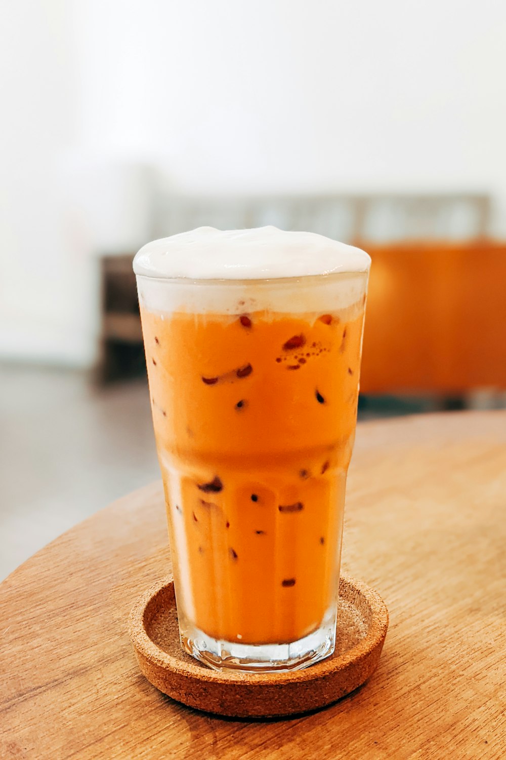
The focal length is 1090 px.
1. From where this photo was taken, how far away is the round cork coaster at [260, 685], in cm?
40.3 cm
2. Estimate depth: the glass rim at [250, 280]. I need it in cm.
39.2 cm
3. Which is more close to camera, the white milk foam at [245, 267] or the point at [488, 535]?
the white milk foam at [245, 267]
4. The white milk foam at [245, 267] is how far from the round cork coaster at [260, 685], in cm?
15.3 cm
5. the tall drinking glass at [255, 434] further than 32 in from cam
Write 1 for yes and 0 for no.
0
